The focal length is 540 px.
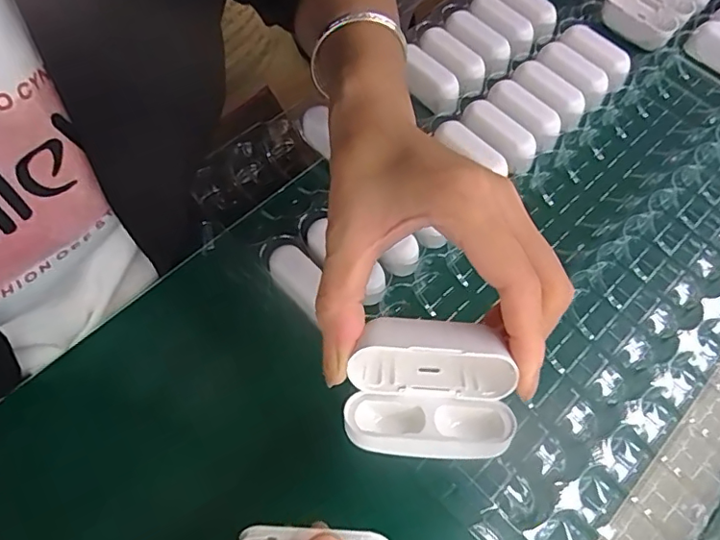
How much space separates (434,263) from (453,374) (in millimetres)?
145

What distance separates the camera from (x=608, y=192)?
39.3cm

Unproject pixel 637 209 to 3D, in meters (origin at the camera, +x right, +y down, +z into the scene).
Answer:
(0.195, -0.042, 0.367)

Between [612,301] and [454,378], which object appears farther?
[612,301]

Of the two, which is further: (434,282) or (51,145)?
(434,282)

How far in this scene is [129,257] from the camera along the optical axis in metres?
0.33

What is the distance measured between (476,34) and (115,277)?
32.5 centimetres

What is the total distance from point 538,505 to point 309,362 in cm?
15.8

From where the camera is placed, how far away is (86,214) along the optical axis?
0.888ft

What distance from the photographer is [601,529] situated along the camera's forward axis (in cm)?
29.3

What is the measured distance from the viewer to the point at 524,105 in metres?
0.40

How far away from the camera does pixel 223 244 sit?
361mm

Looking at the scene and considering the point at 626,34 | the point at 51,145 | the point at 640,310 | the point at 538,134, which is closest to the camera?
the point at 51,145

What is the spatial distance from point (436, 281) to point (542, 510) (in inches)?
5.99

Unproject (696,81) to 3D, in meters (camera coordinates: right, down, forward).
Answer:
(0.283, -0.159, 0.436)

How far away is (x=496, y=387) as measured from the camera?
0.22m

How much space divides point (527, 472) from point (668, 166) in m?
0.25

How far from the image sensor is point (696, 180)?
39.2 cm

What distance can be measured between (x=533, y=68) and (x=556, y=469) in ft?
0.97

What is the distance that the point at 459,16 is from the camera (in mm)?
437

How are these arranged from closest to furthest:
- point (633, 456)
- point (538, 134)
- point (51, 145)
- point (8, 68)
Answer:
1. point (8, 68)
2. point (51, 145)
3. point (633, 456)
4. point (538, 134)

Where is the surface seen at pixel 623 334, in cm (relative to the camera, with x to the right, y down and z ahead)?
(17.3, 4.3, 34.4)

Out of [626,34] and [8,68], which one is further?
[626,34]
